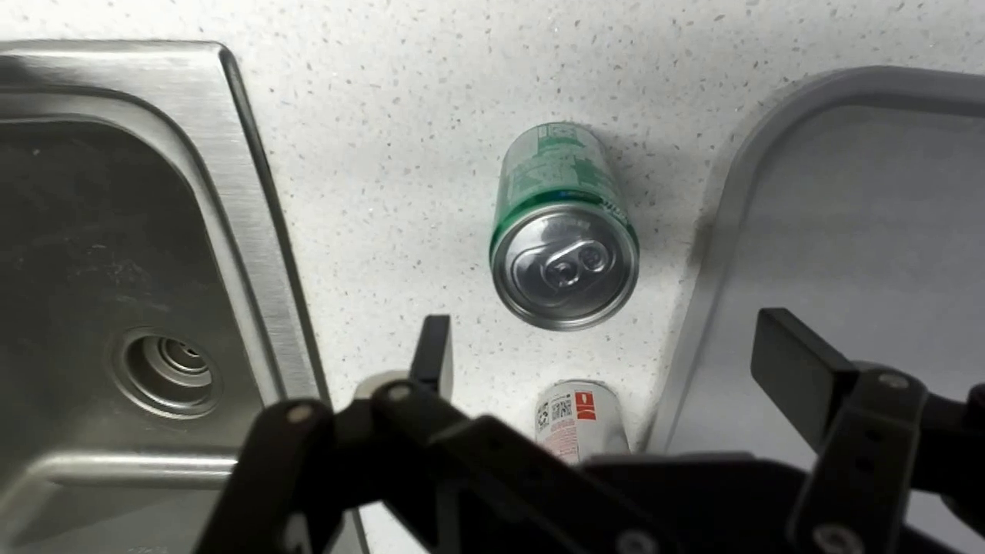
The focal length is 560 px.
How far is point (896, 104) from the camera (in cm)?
26.5
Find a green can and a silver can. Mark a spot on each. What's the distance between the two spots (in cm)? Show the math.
Green can: at (562, 245), depth ~ 20.2 cm
Silver can: at (579, 432), depth ~ 32.3 cm
Difference in the image plane ~ 10.5 cm
Depth difference = 32.3 - 20.2 = 12.1 cm
Total distance = sqrt(difference in the image plane**2 + depth difference**2) = sqrt(10.5**2 + 12.1**2) = 16.0 cm
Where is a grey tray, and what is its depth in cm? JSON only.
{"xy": [846, 243], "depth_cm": 30.3}
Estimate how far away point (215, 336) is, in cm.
53.7
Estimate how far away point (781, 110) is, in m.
0.26
